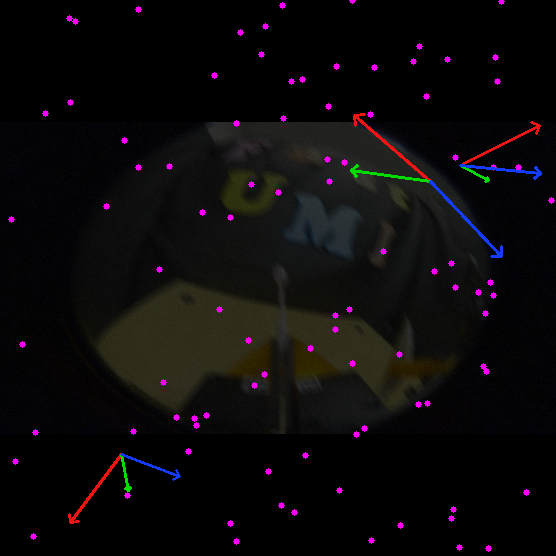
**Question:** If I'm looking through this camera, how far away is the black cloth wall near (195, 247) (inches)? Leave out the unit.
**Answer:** 24.8

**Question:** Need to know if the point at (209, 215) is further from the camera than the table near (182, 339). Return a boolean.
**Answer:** True

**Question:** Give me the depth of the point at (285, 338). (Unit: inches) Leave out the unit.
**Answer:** 5.1

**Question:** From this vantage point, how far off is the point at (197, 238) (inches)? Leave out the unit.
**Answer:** 24.2

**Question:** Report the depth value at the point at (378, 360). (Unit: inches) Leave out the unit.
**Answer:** 16.0

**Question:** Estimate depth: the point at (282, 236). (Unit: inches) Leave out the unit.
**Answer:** 25.3

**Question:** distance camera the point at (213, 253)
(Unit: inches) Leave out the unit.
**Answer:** 25.6

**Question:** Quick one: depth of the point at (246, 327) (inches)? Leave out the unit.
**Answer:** 20.0

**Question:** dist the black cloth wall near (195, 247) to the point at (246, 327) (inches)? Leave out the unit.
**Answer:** 21.1

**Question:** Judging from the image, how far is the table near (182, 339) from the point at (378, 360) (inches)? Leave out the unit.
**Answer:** 30.4

